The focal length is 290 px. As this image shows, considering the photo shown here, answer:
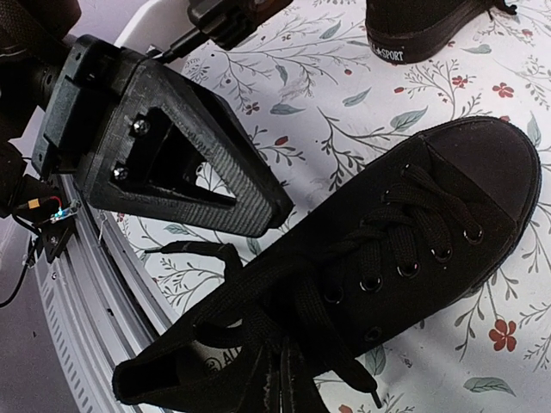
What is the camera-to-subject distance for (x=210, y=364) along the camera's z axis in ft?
0.49

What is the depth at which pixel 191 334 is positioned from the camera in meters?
0.12

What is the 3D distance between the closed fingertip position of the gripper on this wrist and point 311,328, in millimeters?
18

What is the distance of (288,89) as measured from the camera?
24.5cm

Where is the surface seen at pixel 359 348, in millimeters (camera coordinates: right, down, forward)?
(34, 59, 108)

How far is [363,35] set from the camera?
0.782 ft

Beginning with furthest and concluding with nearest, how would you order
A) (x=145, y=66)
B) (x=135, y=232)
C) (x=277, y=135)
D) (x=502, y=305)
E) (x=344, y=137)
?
(x=135, y=232), (x=277, y=135), (x=344, y=137), (x=502, y=305), (x=145, y=66)

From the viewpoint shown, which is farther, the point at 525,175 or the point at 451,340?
the point at 451,340

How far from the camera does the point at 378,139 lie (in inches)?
7.50

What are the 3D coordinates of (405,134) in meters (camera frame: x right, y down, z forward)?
(0.088, -0.048, 0.183)

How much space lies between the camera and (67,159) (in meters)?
0.10

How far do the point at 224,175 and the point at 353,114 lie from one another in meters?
0.14

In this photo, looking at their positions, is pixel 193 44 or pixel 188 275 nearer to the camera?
pixel 193 44

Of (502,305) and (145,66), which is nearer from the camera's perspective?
(145,66)

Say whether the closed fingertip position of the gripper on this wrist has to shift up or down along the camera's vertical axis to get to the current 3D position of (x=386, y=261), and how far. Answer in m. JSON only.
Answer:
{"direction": "up", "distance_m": 0.029}

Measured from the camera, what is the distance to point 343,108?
213mm

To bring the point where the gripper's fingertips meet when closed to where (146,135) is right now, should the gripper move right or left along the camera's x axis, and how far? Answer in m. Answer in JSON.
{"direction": "left", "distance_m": 0.054}

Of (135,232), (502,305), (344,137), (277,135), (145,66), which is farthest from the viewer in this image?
(135,232)

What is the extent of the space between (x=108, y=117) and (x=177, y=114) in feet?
0.11

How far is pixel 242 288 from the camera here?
111 mm

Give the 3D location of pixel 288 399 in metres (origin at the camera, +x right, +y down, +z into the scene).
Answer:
(0.003, 0.048, 0.061)

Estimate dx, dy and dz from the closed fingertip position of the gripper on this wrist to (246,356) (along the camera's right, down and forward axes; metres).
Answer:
(-0.014, 0.009, 0.015)

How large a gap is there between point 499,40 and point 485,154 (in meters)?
0.16

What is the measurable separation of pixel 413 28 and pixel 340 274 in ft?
0.62

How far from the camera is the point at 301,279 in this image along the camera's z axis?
0.11 metres

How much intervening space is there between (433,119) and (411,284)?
0.13m

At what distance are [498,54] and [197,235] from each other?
0.29m
